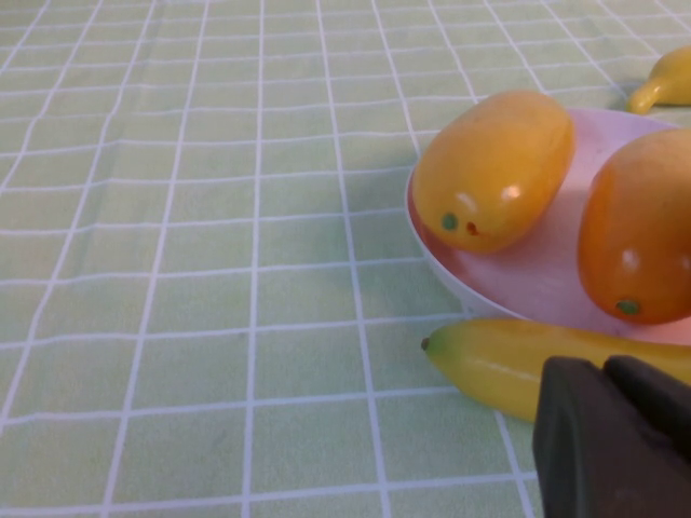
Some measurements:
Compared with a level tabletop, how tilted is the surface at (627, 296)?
around 86°

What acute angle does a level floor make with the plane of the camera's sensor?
around 49°

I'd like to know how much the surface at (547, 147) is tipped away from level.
around 45°

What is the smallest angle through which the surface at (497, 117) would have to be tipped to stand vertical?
around 82°

